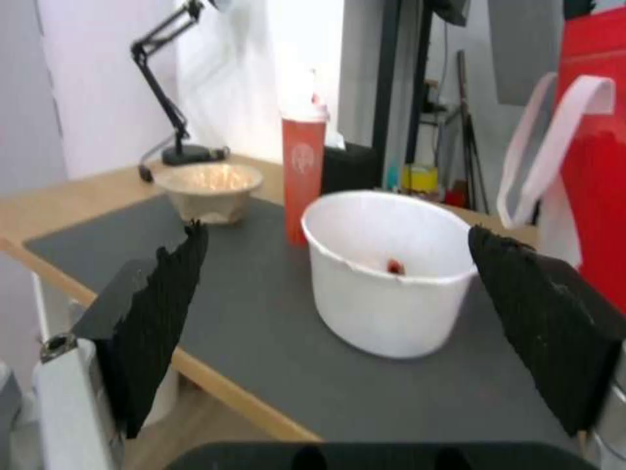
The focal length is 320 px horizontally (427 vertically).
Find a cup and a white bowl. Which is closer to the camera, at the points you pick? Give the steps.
Cup: at (303, 128), depth ≈ 51.7 cm
White bowl: at (392, 315), depth ≈ 34.1 cm
Depths: 34.1 < 51.7
Closer: white bowl
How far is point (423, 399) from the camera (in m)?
0.333
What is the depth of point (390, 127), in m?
1.144
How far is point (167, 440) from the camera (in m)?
1.158
